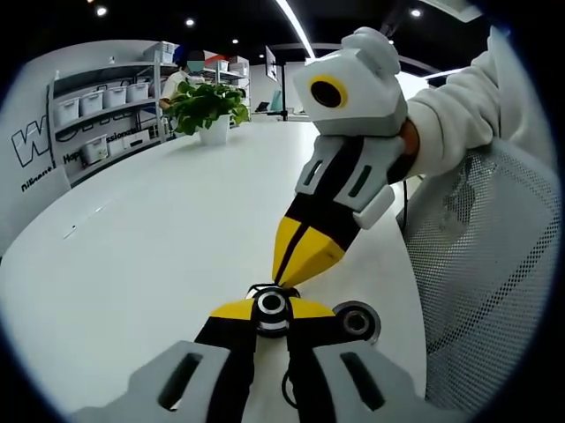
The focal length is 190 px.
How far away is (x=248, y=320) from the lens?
8.4 centimetres

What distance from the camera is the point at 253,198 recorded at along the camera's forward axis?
0.988 ft

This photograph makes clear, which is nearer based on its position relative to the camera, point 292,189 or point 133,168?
point 292,189

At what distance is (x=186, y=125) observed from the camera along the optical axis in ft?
2.11

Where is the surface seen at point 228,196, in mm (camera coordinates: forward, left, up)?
(312, 86, 32)

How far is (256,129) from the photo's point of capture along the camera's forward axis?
3.756 ft

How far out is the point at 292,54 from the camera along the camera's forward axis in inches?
152.66

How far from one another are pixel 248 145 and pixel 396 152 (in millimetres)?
631

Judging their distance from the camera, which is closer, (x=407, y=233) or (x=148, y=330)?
(x=148, y=330)

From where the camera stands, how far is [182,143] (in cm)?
90.1

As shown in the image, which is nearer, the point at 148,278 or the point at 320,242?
the point at 320,242

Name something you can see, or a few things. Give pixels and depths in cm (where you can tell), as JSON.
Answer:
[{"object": "wheel", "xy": [271, 306], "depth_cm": 12.7}, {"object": "thin black rubber ring", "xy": [260, 288]}]

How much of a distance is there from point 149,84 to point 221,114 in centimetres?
201.2

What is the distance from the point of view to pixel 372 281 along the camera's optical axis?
6.17 inches

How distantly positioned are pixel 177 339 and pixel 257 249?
125 millimetres

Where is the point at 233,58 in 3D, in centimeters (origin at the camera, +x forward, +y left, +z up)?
(321.3, 107.0, 374.7)

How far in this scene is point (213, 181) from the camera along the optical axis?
14.52 inches

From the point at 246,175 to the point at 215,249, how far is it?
22.9 centimetres
